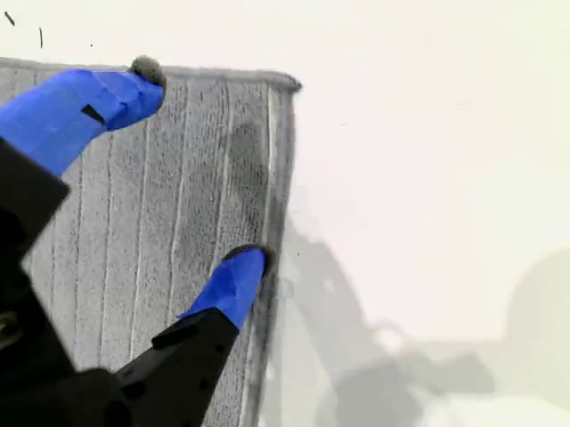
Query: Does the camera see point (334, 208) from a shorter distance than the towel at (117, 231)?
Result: Yes.
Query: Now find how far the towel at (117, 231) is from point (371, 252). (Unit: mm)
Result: 126 millimeters.
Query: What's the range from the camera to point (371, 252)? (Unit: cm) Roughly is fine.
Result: 13 centimeters.
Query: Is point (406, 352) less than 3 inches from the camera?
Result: No.
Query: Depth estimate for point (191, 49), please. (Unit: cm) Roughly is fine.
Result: 16 centimeters.
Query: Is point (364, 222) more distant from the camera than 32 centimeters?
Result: No.
